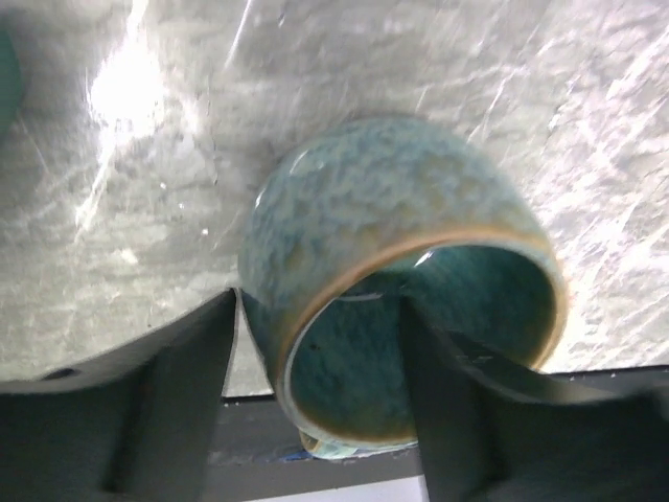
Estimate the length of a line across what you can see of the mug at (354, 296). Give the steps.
Real size ≈ 8.6 cm
Edges: (258, 355), (519, 196)
Size in the image = √((519 - 258)² + (355 - 196)²) = 306 px
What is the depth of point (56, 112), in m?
0.138
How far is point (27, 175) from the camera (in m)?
0.148
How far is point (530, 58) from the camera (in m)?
0.163
